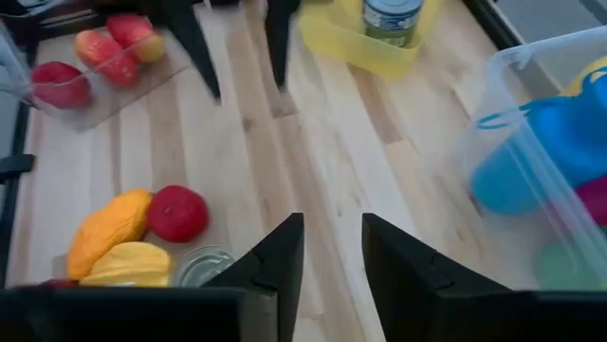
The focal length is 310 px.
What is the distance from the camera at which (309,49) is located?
1.615ft

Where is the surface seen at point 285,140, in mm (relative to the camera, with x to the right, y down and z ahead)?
(-27, -45, 427)

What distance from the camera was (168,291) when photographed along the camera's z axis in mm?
35

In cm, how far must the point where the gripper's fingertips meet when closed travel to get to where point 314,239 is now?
26.7

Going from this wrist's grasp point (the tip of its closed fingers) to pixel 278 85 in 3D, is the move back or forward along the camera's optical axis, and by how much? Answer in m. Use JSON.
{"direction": "forward", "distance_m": 0.114}

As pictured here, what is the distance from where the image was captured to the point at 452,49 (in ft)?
1.56

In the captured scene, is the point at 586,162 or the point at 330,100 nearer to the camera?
the point at 586,162

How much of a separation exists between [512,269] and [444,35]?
35.7cm

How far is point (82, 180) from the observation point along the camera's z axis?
421mm

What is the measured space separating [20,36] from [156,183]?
1.187ft

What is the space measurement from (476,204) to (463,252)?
0.06m

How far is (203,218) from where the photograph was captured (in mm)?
357

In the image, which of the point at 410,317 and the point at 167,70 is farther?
the point at 167,70

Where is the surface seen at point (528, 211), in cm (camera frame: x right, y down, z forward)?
(24.7, 4.2, 33.8)

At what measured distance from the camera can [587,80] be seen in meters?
0.23

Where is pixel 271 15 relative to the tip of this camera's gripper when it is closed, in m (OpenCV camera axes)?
(-0.033, -0.127, 0.104)

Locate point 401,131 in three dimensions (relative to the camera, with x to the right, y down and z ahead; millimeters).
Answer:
(132, -56, 421)

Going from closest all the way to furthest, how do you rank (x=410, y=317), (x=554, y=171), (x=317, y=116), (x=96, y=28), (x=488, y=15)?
(x=410, y=317) < (x=554, y=171) < (x=317, y=116) < (x=488, y=15) < (x=96, y=28)

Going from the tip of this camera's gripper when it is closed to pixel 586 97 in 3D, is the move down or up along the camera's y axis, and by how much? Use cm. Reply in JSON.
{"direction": "up", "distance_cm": 7.4}

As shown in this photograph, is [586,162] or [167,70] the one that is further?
[167,70]

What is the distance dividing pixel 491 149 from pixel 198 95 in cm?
39.9

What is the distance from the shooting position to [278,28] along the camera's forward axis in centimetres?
21.3

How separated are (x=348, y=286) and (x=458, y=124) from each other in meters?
0.26

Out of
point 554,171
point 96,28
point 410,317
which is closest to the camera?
point 410,317

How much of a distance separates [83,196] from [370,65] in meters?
0.44

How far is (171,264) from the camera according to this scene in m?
0.33

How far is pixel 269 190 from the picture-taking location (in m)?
0.40
